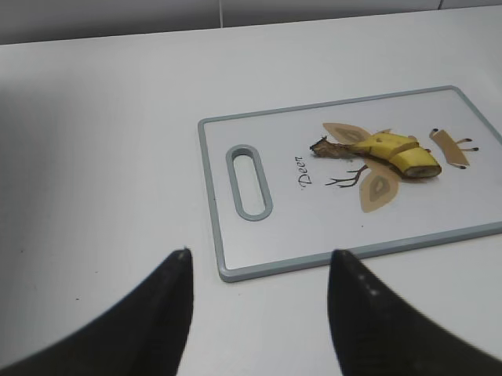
With respect to the gripper tips, the lateral displacement of the banana located at (389, 150) is 15 centimetres to the right.
The approach-axis offset between the TCP and the banana located at (389, 150) is 31 centimetres.
Along the tool axis, the cutting board located at (259, 258) sits beyond the tool tip by 22 centimetres.
